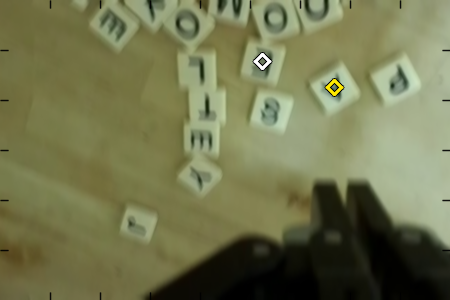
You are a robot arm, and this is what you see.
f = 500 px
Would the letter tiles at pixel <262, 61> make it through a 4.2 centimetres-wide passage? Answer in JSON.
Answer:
{"value": true}
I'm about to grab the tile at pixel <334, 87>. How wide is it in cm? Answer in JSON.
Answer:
{"value_cm": 1.9}
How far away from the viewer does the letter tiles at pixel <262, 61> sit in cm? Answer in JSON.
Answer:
{"value_cm": 24.2}
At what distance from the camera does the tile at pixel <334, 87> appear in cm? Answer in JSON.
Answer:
{"value_cm": 24.6}
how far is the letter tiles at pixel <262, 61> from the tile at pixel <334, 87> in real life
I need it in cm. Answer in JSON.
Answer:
{"value_cm": 3.7}
